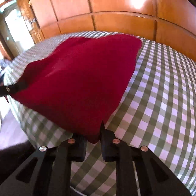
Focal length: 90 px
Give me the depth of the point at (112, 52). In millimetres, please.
160 millimetres
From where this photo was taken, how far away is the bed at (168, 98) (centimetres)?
15.2 centimetres
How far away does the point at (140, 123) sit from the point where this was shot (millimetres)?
133 millimetres
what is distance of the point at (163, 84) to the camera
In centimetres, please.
17.5 centimetres
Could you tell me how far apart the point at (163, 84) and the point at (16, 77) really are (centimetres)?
54.4 centimetres
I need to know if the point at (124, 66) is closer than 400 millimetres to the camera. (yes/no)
yes
